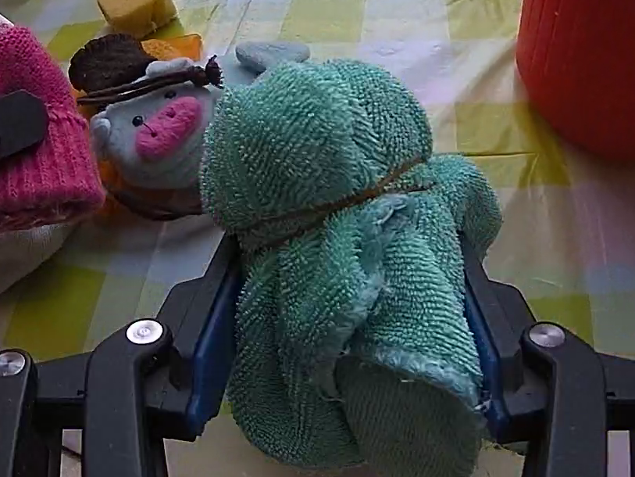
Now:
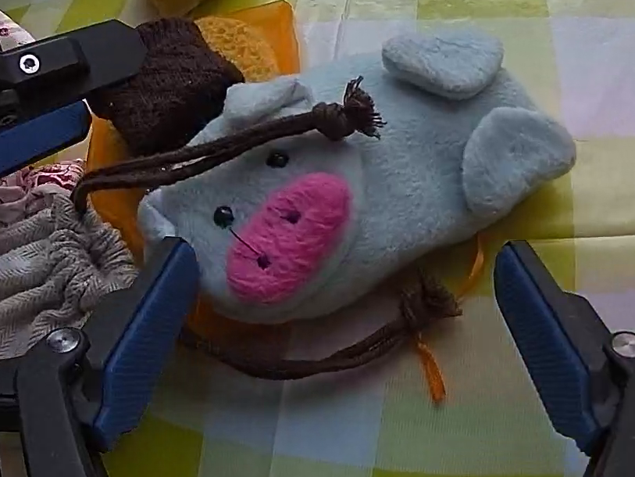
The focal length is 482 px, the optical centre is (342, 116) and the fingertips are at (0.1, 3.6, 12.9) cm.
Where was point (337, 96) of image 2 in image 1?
[205, 70]
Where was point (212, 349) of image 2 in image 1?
[119, 193]
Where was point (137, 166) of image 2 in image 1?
[97, 94]
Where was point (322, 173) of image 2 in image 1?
[190, 97]
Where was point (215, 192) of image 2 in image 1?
[135, 109]
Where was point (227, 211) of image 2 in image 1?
[140, 118]
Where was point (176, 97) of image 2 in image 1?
[122, 71]
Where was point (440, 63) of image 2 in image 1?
[265, 56]
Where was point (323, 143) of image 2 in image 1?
[194, 88]
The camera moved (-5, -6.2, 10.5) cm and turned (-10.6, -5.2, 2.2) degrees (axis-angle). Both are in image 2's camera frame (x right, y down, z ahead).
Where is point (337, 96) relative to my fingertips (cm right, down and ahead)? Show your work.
In image 1: (205, 70)
Lens distortion: small
Without the rotation = (205, 70) rotated by (10.6, 5.2, -2.2) degrees = (244, -16)
Shift in y = -16 - 96 = -112 px
Pixels from centre = -16 - 116 = -132 px
Depth = (focal length * move down - pixels from centre * move ahead) / shift = (482 * (-6.2) - (-132) * 10.5) / (-112) = (-2988.4 - (-1386)) / (-112) = -1602.4 / (-112) = 14.3 cm
Right of the camera = (x - centre x) * depth / focal length = (337 - 342) * 14.3 / 482 = -0.1 cm
Down from the camera = (y - centre y) * depth / focal length = (96 - 116) * 14.3 / 482 = -0.6 cm
From the fingertips = (right, down, depth) - fingertips = (-0.1, -0.6, 14.3) - (0.1, 3.6, 12.9) = (-0.2, -4.2, 1.4) cm
Is that point where the fingertips would close? no
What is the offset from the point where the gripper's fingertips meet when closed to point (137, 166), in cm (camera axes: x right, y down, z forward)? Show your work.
In image 1: (97, 94)
Lens distortion: significant, but it mostly cancels in the depth
Without the rotation = (97, 94) rotated by (10.6, 5.2, -2.2) degrees = (143, 14)
Shift in y = 14 - 166 = -152 px
Pixels from centre = 14 - 116 = -102 px
Depth = (focal length * move down - pixels from centre * move ahead) / shift = (482 * (-6.2) - (-102) * 10.5) / (-152) = (-2988.4 - (-1071)) / (-152) = -1917.4 / (-152) = 12.6 cm
Right of the camera ≈ -5.7 cm
Down from the camera ≈ 1.4 cm
From the fingertips = (right, down, depth) - fingertips = (-5.7, 1.4, 12.6) - (0.1, 3.6, 12.9) = (-5.8, -2.2, -0.3) cm
Is that point where the fingertips would close? no
